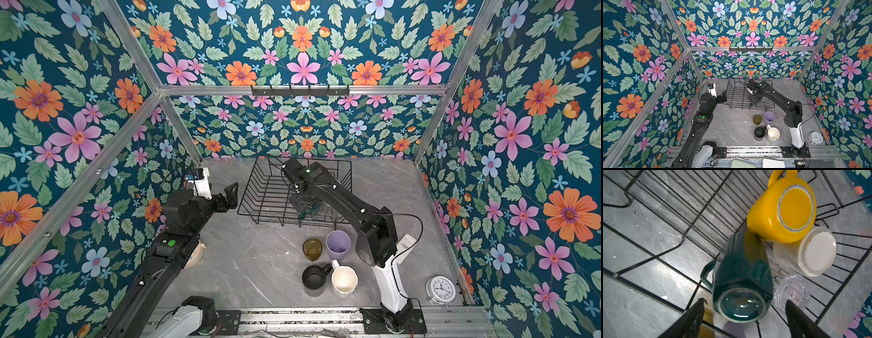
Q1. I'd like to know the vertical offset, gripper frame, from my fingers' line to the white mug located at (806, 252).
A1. Up: 1.8 cm.

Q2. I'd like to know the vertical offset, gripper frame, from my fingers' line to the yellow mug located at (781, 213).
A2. Up: 7.4 cm.

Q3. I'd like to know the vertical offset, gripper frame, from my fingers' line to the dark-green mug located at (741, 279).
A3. Up: 2.9 cm.

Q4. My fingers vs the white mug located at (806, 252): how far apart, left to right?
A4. Right: 10.1 cm.

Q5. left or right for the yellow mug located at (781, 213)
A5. Right.

